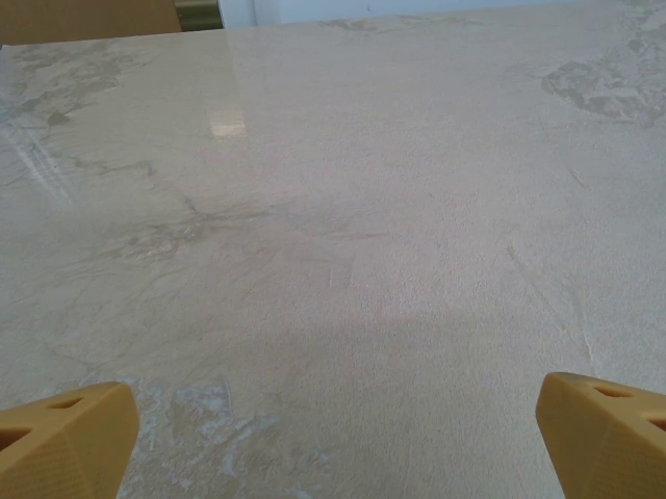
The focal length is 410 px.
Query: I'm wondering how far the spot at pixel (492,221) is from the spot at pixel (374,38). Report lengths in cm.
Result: I get 23 cm.
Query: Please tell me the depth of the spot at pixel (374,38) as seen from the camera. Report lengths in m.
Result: 0.36 m.
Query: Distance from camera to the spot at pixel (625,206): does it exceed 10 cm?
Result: yes
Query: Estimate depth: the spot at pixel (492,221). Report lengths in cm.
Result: About 22 cm.
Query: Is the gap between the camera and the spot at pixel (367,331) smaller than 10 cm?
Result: no
